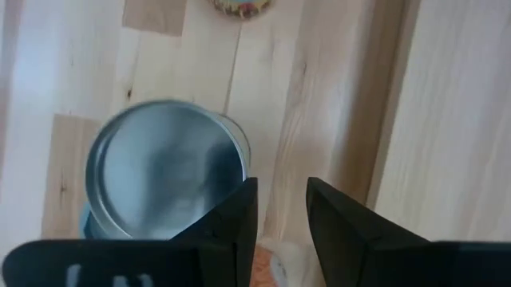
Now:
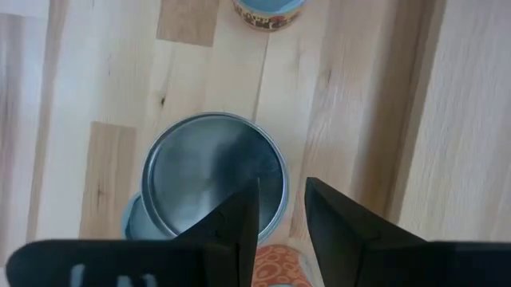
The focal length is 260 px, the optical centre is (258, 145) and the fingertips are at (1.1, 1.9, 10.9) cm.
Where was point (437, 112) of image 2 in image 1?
[412, 108]
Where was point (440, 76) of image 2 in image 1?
[415, 70]
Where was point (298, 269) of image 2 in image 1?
[268, 271]
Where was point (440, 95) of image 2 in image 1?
[415, 90]
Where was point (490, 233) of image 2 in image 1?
[467, 231]
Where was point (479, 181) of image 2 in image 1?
[456, 179]
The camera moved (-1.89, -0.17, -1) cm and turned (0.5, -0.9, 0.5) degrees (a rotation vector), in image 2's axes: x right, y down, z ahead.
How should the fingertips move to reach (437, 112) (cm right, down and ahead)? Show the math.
Same point in image 1: (412, 108)
Lens distortion: small
Without the rotation = (412, 108) rotated by (-0.5, 0.9, -0.5) degrees = (417, 109)
Shift in x = 417 − 437 = -20 px
Pixels from centre = 417 − 258 = 159 px
Depth = (focal length × move right − pixels from centre × move ahead) ÷ shift = (260 × (-1.89) − 159 × (-1)) ÷ (-20) = (-491.4 − (-159)) ÷ (-20) = -332.4 ÷ (-20) = 16.6 cm
Right of the camera ≈ 11.6 cm
Down from the camera ≈ -2.1 cm
From the fingertips = (right, down, depth) − fingertips = (11.6, -2.1, 16.6) − (1.1, 1.9, 10.9) = (10.5, -4.0, 5.7) cm
Is that point where the fingertips would close? no
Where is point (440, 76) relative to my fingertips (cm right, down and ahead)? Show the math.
Same point in image 1: (415, 70)
Lens distortion: small
Without the rotation = (415, 70) rotated by (-0.5, 0.9, -0.5) degrees = (420, 70)
Shift in x = 420 − 440 = -20 px
Pixels from centre = 420 − 258 = 162 px
Depth = (focal length × move right − pixels from centre × move ahead) ÷ shift = (260 × (-1.89) − 162 × (-1)) ÷ (-20) = (-491.4 − (-162)) ÷ (-20) = -329.4 ÷ (-20) = 16.5 cm
Right of the camera ≈ 11.7 cm
Down from the camera ≈ -4.5 cm
From the fingertips = (right, down, depth) − fingertips = (11.7, -4.5, 16.5) − (1.1, 1.9, 10.9) = (10.6, -6.4, 5.6) cm
Is that point where the fingertips would close? no
